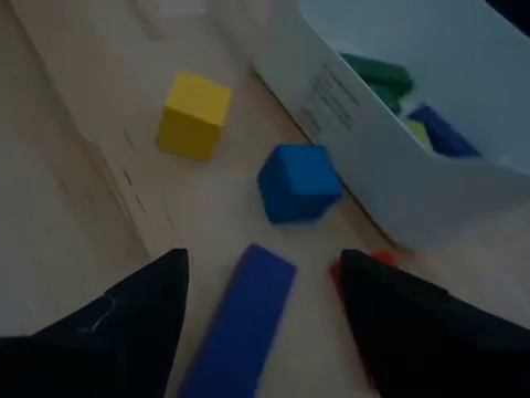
Input: A curtain is raised over the photo from its bottom edge. Which of the dark blue bar or the blue cube @ column 298, row 182 gets covered first?
Options: the blue cube | the dark blue bar
Output: the dark blue bar
Input: Asked to hand over the left-hand one of the two as seen in the picture, which would you give, the yellow cube @ column 194, row 114 or the blue cube @ column 298, row 182?
Options: the blue cube | the yellow cube
Output: the yellow cube
Input: Which of the yellow cube @ column 194, row 114 or the blue cube @ column 298, row 182 does not have the other one to its left, from the camera's view?
Options: the blue cube | the yellow cube
Output: the yellow cube
